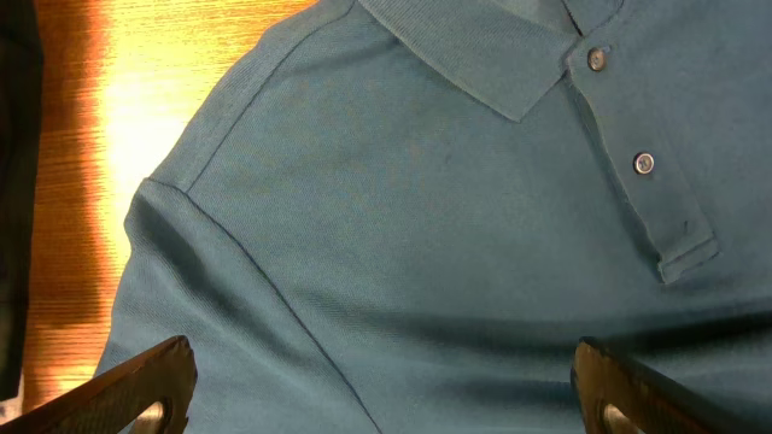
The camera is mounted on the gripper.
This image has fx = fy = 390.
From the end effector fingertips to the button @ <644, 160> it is 17.4 centimetres.
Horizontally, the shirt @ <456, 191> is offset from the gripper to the right.
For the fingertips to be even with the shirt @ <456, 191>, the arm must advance 12.1 centimetres.
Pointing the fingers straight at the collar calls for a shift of 5.7 centimetres right and 6.5 centimetres up.
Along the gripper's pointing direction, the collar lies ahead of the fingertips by 15.1 centimetres.
